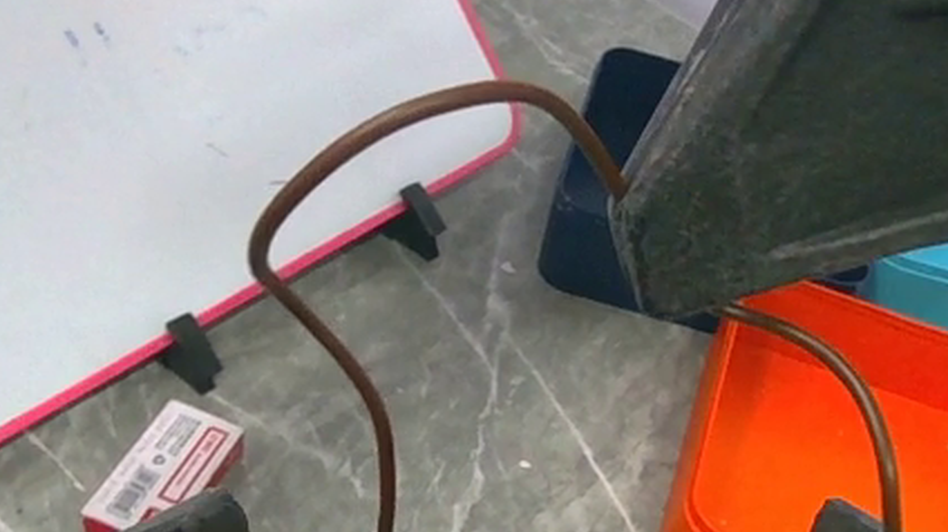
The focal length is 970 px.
Operator: With pixel columns counted from the left edge, is the centre column minus the small red-and-white box at (186,452)'s column negative or positive?
Robot: positive
Operator: To reach the small red-and-white box at (186,452) from the image centre, should the gripper move away from or towards the image's left edge?
Robot: towards
